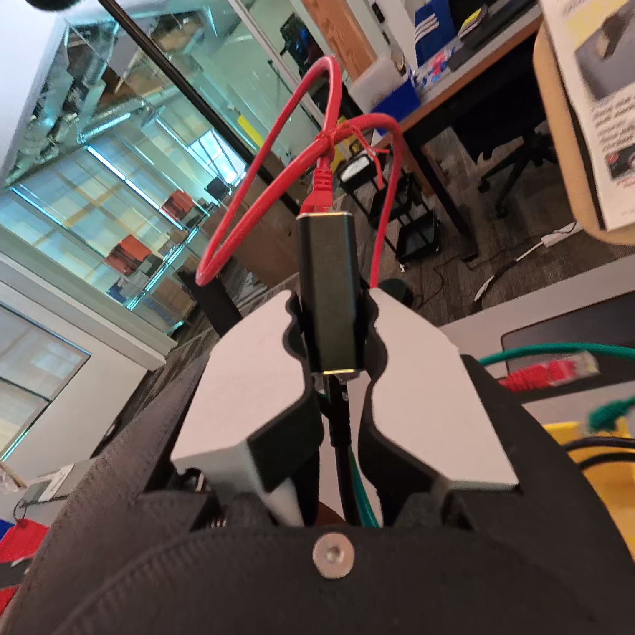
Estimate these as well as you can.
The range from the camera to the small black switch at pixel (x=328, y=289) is 12cm.
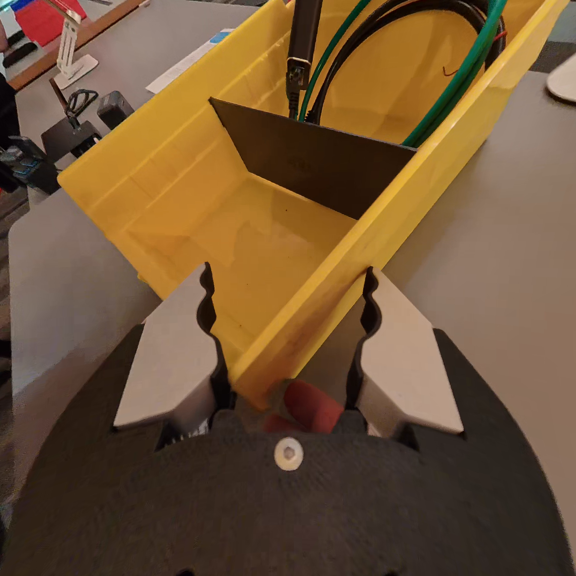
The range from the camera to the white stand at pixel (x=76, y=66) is 92cm.
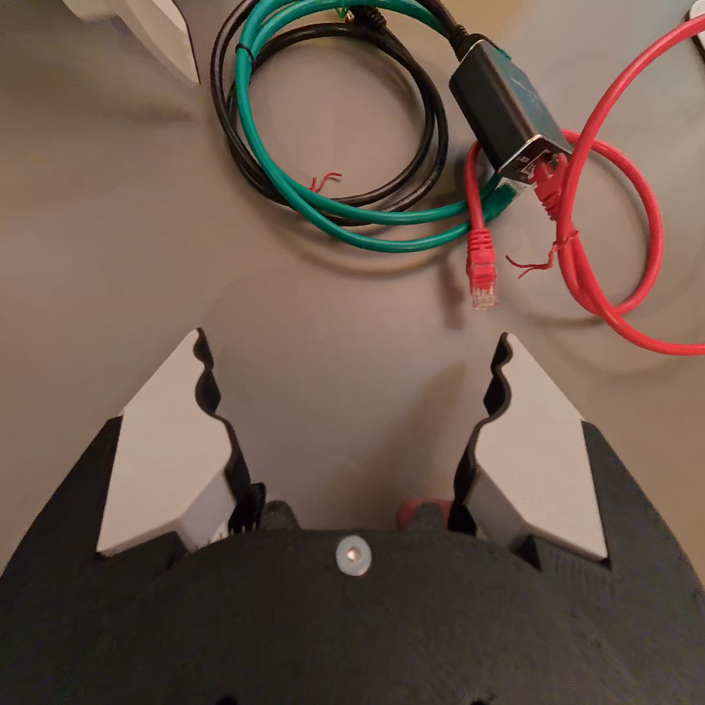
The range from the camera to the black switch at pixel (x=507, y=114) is 13cm.
